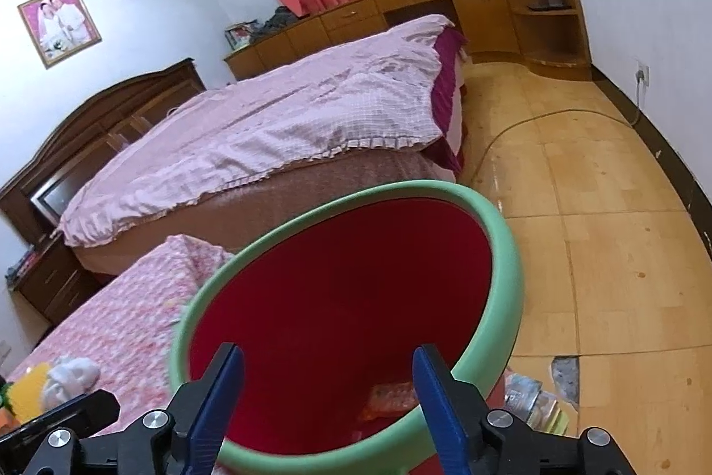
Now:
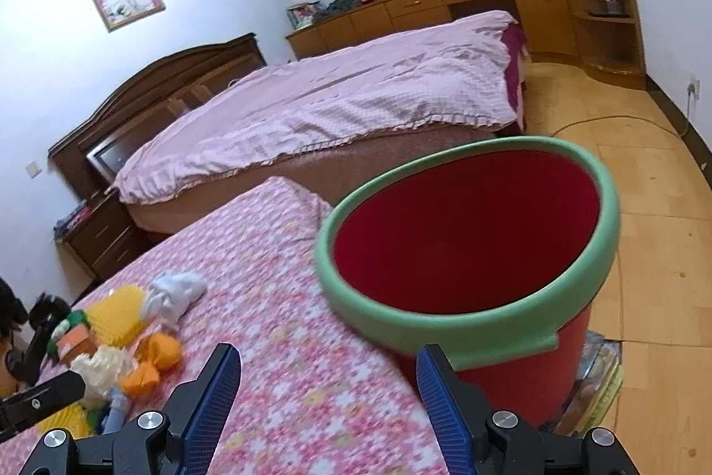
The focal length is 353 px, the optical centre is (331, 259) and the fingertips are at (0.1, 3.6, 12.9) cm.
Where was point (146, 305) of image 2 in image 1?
[44, 397]
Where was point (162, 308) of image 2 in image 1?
[56, 400]
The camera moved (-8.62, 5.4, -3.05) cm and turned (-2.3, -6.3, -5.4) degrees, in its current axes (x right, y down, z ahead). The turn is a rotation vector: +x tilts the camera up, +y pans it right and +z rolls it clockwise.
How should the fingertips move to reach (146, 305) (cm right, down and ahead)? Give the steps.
Match in image 1: (44, 397)
Lens distortion: too large to triangulate
Estimated depth ≈ 30.1 cm
Right of the camera ≈ -17.6 cm
Down from the camera ≈ 4.4 cm
Offset = (right, down, depth) - fingertips = (-17.6, 4.4, 30.1) - (0.1, 3.6, 12.9) = (-17.7, 0.8, 17.2) cm
If I closed now, would that point be between the fingertips? no
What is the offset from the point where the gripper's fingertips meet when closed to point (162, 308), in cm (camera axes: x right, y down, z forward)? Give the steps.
Match in image 1: (56, 400)
Lens distortion: too large to triangulate
Estimated depth ≈ 30.4 cm
Right of the camera ≈ -15.9 cm
Down from the camera ≈ 4.7 cm
Offset = (right, down, depth) - fingertips = (-15.9, 4.7, 30.4) - (0.1, 3.6, 12.9) = (-16.0, 1.1, 17.5) cm
If I closed now, would that point be between the fingertips? no
